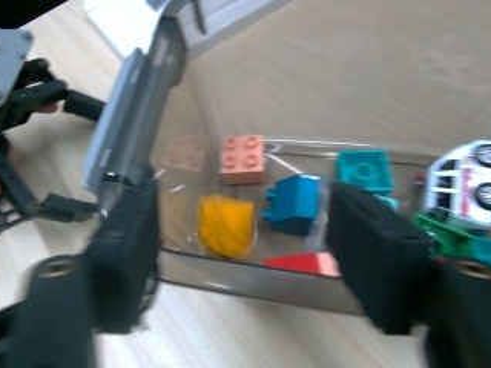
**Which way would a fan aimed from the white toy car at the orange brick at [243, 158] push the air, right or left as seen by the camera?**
Left.

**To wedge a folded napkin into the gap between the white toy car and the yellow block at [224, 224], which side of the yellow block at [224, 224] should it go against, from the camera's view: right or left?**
Right.

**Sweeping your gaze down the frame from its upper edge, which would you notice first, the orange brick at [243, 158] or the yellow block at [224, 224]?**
The orange brick.

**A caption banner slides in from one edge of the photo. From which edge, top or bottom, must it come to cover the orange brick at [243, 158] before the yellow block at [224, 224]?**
Top.

